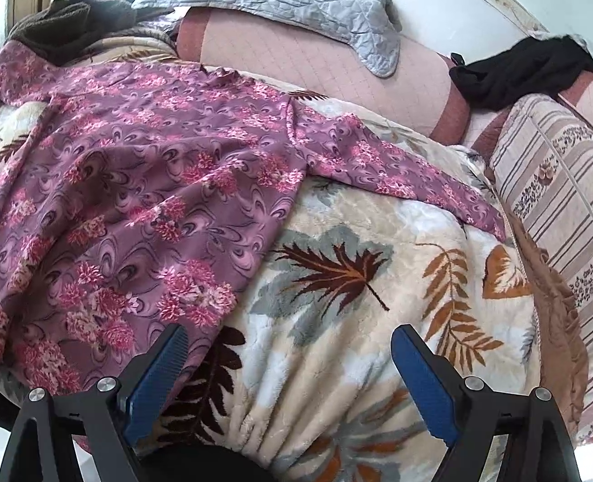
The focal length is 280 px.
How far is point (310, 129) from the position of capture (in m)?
0.401

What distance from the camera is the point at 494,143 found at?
22.21 inches

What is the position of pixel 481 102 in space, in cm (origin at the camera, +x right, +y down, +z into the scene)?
(48.1, -35.5, 53.5)

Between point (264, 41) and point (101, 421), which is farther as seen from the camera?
point (264, 41)

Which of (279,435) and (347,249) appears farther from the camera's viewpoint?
(347,249)

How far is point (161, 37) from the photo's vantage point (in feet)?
1.642

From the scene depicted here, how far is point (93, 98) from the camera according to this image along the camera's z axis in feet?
0.991

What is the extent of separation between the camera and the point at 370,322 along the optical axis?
23.0 cm

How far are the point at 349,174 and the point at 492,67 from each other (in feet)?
1.971

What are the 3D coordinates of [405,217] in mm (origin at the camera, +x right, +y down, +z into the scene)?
(141, -31, 341)

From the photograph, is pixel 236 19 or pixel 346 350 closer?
pixel 346 350

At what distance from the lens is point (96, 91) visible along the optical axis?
31.2 cm

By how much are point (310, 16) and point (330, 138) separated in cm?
31.2

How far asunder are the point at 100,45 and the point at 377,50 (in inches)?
25.24

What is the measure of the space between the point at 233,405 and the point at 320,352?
0.258ft

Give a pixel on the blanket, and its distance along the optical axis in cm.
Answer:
[351,278], 25.5 cm

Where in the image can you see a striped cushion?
(578,211)

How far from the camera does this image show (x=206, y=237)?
0.728 ft

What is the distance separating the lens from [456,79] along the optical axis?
54.4cm

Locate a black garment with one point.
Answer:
[518, 70]
